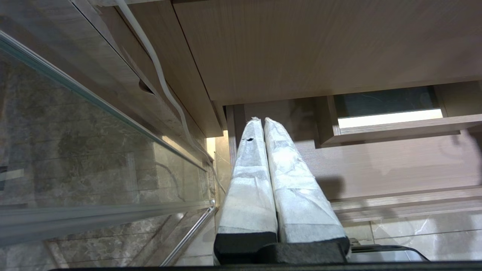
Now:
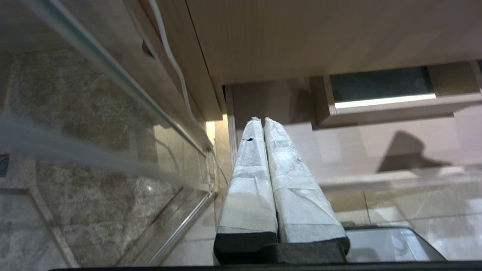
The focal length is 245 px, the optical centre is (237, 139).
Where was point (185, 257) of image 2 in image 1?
out of view
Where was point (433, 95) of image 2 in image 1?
[440, 115]
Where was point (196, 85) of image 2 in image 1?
[196, 108]
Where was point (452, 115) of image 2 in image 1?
[459, 132]
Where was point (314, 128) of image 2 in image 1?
[317, 146]
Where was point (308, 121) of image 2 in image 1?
[310, 139]
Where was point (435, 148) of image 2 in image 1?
[441, 166]
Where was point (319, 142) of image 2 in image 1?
[322, 160]
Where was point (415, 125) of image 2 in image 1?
[422, 142]
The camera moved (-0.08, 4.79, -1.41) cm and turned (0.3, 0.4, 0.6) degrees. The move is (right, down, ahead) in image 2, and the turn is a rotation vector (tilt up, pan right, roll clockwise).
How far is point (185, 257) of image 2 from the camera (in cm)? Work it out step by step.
Match in image 1: out of view, so can't triangulate
Estimated depth ≈ 70.8 cm
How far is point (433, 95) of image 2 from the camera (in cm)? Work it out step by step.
Match in image 1: (440, 115)
Lens distortion: too large to triangulate
Estimated depth ≈ 63.9 cm
